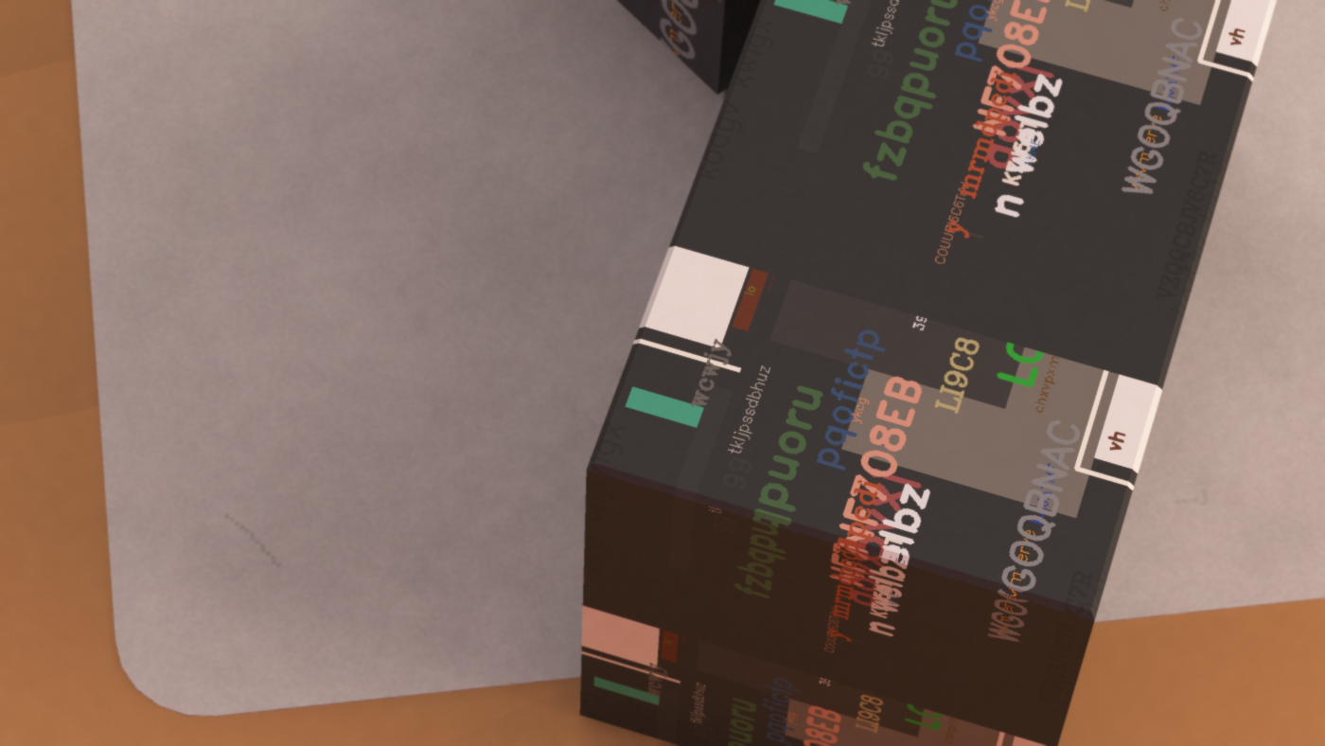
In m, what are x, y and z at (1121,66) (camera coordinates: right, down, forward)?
(0.060, -0.040, 0.513)

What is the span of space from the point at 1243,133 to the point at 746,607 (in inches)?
5.60

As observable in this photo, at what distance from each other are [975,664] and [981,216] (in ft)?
0.189

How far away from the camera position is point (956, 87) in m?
0.511

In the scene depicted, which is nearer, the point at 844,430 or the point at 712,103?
the point at 844,430

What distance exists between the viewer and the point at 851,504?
48.0 centimetres

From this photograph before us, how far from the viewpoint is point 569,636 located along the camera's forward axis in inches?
21.84

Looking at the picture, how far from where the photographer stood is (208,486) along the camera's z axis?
56.5cm

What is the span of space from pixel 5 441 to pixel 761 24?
0.438ft

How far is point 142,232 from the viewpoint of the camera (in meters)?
0.585

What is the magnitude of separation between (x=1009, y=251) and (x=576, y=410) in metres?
0.095

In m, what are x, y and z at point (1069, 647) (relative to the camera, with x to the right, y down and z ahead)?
(0.050, 0.034, 0.483)

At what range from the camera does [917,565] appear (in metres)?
0.477

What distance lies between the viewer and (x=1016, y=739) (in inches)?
20.08

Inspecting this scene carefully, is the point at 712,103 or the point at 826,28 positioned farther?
the point at 712,103

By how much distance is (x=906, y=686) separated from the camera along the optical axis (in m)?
0.507

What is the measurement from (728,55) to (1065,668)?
0.458 ft

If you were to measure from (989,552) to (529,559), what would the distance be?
10.2 centimetres

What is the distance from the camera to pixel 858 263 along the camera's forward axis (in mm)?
497

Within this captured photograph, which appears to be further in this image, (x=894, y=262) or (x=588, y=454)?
(x=588, y=454)

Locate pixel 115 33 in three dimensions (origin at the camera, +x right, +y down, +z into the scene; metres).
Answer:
(-0.084, -0.052, 0.602)
